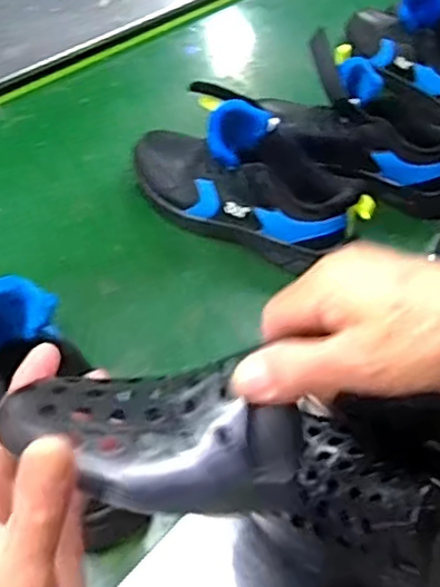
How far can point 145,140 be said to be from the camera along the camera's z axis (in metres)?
0.80

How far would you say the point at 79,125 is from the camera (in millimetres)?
893

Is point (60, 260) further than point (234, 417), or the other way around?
point (60, 260)

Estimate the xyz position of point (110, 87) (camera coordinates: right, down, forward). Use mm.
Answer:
(-157, -296, 944)

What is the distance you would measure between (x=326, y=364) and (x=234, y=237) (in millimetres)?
490

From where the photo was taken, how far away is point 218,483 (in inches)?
12.26

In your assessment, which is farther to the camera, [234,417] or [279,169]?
[279,169]

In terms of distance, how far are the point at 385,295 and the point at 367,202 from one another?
40.7 cm

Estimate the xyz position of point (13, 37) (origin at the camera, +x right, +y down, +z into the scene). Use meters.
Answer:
(-0.294, -0.365, 0.931)

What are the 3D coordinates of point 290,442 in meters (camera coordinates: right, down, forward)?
(0.032, 0.065, 0.321)

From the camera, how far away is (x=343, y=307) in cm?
31.4

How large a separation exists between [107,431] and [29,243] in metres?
0.45

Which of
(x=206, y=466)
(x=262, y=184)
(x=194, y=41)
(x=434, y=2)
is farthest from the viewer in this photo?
(x=194, y=41)

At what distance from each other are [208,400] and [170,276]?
0.42 m

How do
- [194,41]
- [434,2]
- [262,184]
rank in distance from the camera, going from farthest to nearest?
[194,41] → [434,2] → [262,184]

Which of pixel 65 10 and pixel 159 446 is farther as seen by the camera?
pixel 65 10

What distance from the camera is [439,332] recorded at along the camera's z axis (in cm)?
29.3

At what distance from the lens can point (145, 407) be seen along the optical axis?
34.5 centimetres

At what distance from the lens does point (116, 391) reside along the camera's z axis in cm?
35.8

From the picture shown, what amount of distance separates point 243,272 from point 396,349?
1.552ft

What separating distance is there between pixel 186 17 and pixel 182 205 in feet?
1.43

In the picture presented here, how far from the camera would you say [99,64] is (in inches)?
37.86

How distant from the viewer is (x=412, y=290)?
0.30 m
